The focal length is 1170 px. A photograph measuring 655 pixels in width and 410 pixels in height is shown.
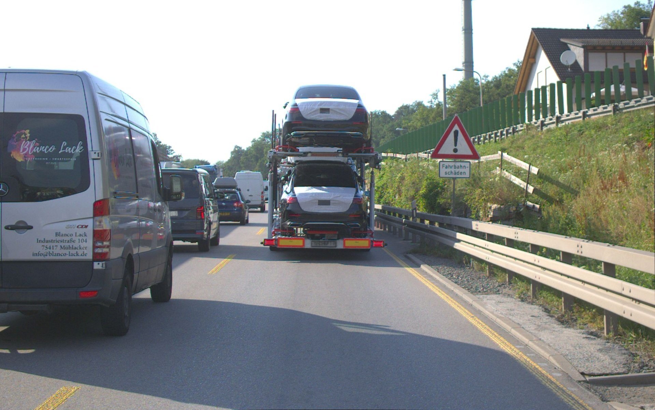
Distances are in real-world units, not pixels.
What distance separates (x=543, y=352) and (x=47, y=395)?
4.59 m

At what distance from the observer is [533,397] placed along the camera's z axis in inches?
341

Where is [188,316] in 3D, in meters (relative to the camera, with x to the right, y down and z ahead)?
(-1.61, 1.36, 13.77)

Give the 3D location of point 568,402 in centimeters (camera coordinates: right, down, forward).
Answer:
(174, 144, 838)

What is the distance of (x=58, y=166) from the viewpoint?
33.7 feet

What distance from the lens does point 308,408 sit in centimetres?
809

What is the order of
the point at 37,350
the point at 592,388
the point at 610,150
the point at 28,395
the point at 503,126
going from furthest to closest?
the point at 503,126, the point at 610,150, the point at 37,350, the point at 592,388, the point at 28,395

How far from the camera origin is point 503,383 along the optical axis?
9.19 m

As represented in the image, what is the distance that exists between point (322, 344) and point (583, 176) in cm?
1921

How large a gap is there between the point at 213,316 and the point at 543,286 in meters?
4.70

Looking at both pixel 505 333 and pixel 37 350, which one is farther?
pixel 505 333

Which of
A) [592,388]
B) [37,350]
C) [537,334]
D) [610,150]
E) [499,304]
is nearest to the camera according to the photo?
[592,388]

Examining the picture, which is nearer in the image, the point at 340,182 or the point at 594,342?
the point at 594,342

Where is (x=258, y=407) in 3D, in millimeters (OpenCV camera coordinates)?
(-474, 1440, 8219)

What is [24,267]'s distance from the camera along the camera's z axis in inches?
404

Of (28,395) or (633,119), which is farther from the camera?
(633,119)

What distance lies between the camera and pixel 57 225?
33.6ft

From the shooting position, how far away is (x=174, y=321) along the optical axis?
43.7 feet

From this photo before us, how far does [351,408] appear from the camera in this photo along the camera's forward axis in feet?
26.9

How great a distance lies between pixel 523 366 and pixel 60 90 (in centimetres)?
471

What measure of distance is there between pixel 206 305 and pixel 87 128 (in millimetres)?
5280

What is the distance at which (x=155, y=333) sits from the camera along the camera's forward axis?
40.2ft

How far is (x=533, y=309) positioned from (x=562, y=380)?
4.85 m
